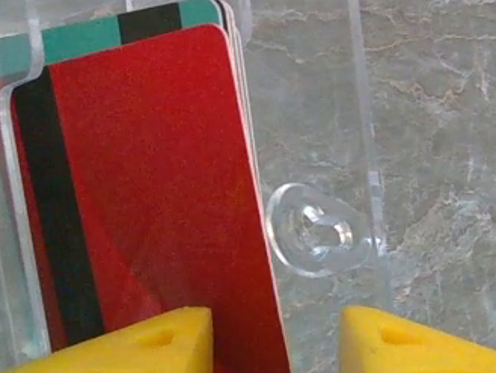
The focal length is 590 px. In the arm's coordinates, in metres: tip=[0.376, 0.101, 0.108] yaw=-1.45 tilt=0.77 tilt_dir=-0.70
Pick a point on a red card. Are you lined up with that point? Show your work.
Red card: pixel (151, 239)
Spot straight below the gripper: (279, 334)
Gap right in the image ≈ -0.016 m
Gap up in the image ≈ 0.015 m
Image right, in the arm's axes = (cos(yaw), sin(yaw)) = (cos(-1.45), sin(-1.45)) = (0.121, -0.993)
Image up, in the arm's axes = (-sin(yaw), cos(yaw)) = (0.993, 0.121)
Move = gap right × image right + gap up × image up = -0.016 × (0.121, -0.993) + 0.015 × (0.993, 0.121) = (0.013, 0.018) m
Target = tip + move = (0.376, 0.101) + (0.013, 0.018) = (0.389, 0.119) m
Length of the move = √(0.013² + 0.018²) = 0.022 m
Lined up (within 0.02 m)? 0.022 ≥ 0.02, so no
